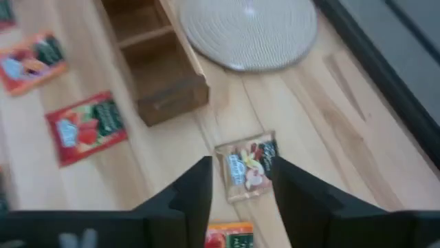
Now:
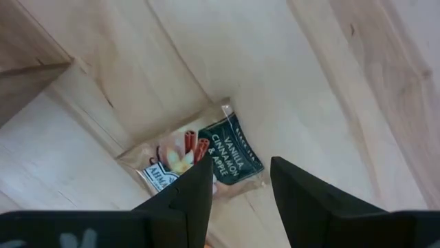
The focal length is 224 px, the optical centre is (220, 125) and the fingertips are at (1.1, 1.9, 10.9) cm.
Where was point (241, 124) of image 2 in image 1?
[279, 146]
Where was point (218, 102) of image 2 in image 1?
[269, 133]
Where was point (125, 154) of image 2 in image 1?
[219, 147]
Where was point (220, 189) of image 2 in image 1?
[266, 181]
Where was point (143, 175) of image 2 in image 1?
[226, 159]
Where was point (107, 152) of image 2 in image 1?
[206, 147]
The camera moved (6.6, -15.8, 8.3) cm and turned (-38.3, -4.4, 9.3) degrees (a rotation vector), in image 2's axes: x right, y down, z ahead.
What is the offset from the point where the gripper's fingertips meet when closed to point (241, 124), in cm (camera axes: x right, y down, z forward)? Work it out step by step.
Match in image 1: (279, 146)
Lens distortion: small
Corrected for the turn = (279, 146) rotated by (38.3, 4.4, -9.3) degrees = (302, -37)
Parallax in y = -37 − 124 = -161 px
Pixels from centre = -37 − 125 = -162 px
Depth = (focal length × move down − pixels from centre × move ahead) ÷ parallax = (224 × (-15.8) − (-162) × 8.3) ÷ (-161) = (-3539.2 − (-1344.6)) ÷ (-161) = -2194.6 ÷ (-161) = 13.6 cm
Right of the camera = (x − centre x) × depth ÷ focal length = (241 − 220) × 13.6 ÷ 224 = 1.3 cm
Down from the camera = (y − centre y) × depth ÷ focal length = (124 − 125) × 13.6 ÷ 224 = -0.1 cm
Offset = (right, down, depth) − fingertips = (1.3, -0.1, 13.6) − (1.1, 1.9, 10.9) = (0.2, -2.0, 2.7) cm
Is that point where the fingertips would close? no
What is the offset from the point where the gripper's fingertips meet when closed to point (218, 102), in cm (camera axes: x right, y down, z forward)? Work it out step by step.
Match in image 1: (269, 133)
Lens distortion: small
Corrected for the turn = (269, 133) rotated by (38.3, 4.4, -9.3) degrees = (289, -54)
Parallax in y = -54 − 102 = -156 px
Pixels from centre = -54 − 125 = -179 px
Depth = (focal length × move down − pixels from centre × move ahead) ÷ parallax = (224 × (-15.8) − (-179) × 8.3) ÷ (-156) = (-3539.2 − (-1485.7)) ÷ (-156) = -2053.5 ÷ (-156) = 13.2 cm
Right of the camera = (x − centre x) × depth ÷ focal length = (218 − 220) × 13.2 ÷ 224 = -0.1 cm
Down from the camera = (y − centre y) × depth ÷ focal length = (102 − 125) × 13.2 ÷ 224 = -1.4 cm
Offset = (right, down, depth) − fingertips = (-0.1, -1.4, 13.2) − (1.1, 1.9, 10.9) = (-1.2, -3.3, 2.3) cm
Is that point where the fingertips would close? no
